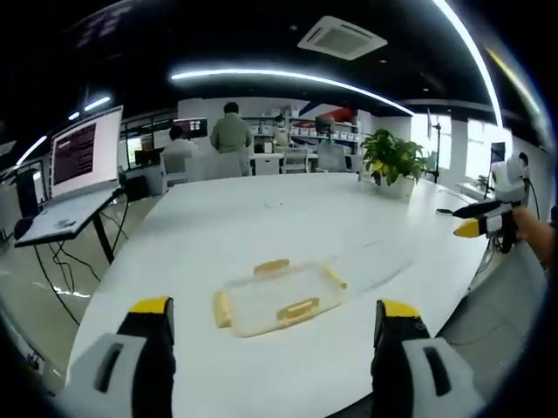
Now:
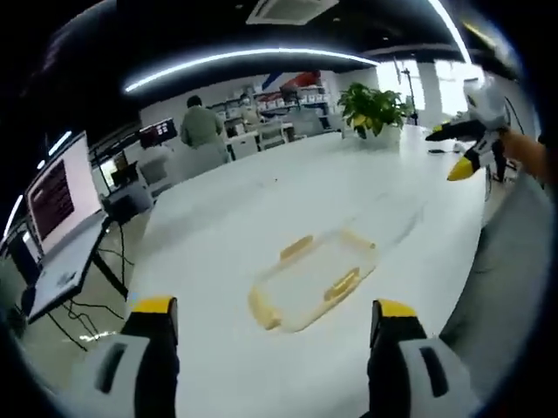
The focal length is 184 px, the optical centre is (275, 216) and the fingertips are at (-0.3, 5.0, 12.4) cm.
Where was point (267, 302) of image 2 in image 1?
[226, 305]
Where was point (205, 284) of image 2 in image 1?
[181, 275]
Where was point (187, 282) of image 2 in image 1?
[167, 269]
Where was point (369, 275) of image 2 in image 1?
[330, 310]
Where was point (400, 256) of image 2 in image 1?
[368, 302]
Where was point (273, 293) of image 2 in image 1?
[236, 299]
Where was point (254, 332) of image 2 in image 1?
[206, 325]
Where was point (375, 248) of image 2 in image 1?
[346, 288]
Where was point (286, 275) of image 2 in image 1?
[253, 288]
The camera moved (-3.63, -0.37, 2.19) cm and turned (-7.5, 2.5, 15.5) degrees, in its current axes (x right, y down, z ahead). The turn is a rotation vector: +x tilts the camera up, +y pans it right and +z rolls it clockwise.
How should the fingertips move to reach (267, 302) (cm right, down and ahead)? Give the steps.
Same point in image 1: (226, 305)
Lens distortion: too large to triangulate
Depth: about 23.6 cm
Right of the camera: about -1.1 cm
Down from the camera: about 12.0 cm
Offset = (right, down, depth) - fingertips = (-1.1, 12.0, 23.6) - (-0.3, 5.0, 12.4) = (-0.8, 7.0, 11.2) cm
If I closed now, would that point be between the fingertips? no
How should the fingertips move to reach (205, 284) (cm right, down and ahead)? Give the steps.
Same point in image 1: (181, 275)
Lens distortion: too large to triangulate
Depth: about 29.0 cm
Right of the camera: about -12.3 cm
Down from the camera: about 11.9 cm
Offset = (right, down, depth) - fingertips = (-12.3, 11.9, 29.0) - (-0.3, 5.0, 12.4) = (-12.0, 6.9, 16.6) cm
If I closed now, would that point be between the fingertips? no
